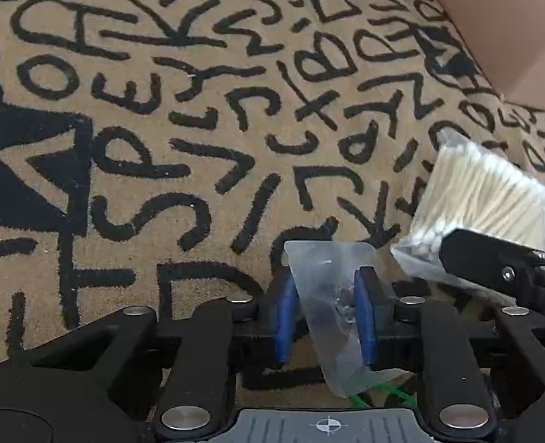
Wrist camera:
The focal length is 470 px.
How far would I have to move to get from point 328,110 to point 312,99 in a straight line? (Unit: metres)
0.01 meters.
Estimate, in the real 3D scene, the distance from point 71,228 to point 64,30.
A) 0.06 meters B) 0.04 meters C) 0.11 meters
C
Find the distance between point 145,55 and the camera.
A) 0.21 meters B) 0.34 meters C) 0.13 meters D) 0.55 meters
A
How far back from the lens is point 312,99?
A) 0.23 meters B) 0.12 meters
A
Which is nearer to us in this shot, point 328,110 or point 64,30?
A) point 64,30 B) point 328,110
A
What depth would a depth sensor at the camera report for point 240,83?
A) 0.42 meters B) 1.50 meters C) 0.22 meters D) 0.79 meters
C
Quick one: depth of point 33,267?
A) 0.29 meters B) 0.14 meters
B
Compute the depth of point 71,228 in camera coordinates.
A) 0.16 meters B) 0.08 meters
A
